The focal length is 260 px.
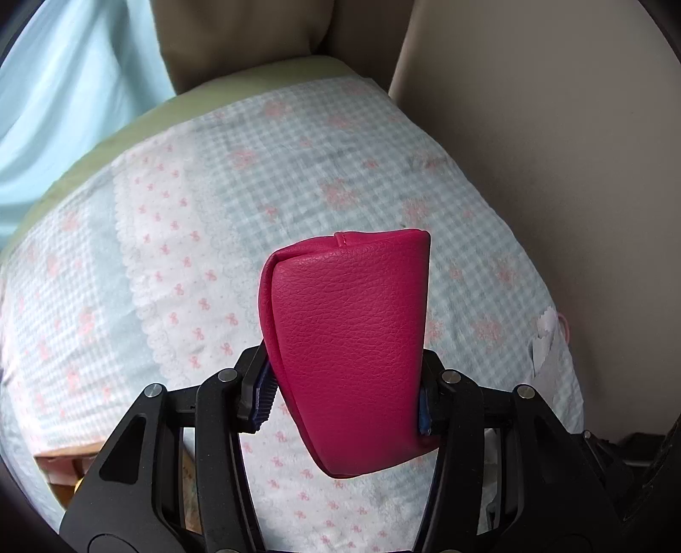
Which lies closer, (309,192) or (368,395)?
(368,395)

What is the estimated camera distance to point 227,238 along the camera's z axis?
1.049 feet

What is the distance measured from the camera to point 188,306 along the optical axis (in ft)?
0.94

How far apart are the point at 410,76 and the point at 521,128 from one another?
334mm

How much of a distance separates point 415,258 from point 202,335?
29.1 cm

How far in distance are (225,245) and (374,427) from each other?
29.8cm

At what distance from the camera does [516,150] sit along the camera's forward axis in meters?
0.42

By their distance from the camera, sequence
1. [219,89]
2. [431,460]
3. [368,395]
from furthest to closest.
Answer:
[219,89]
[431,460]
[368,395]

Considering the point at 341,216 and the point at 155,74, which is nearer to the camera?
the point at 341,216

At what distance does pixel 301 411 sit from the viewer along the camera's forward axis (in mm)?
81

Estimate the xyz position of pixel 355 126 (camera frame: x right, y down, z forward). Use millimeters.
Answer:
(23, -225, 401)

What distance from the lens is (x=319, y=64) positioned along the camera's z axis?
47.0 centimetres

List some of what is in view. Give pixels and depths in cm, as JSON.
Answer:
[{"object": "bedspread", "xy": [212, 238], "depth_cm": 31.7}, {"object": "pink pouch", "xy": [349, 340], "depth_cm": 8.0}]

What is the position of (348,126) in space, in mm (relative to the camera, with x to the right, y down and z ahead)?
(12, -225, 400)

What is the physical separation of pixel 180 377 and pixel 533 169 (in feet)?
2.29

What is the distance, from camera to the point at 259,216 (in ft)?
1.10

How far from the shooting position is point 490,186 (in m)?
0.53

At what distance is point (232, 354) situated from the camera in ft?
0.92
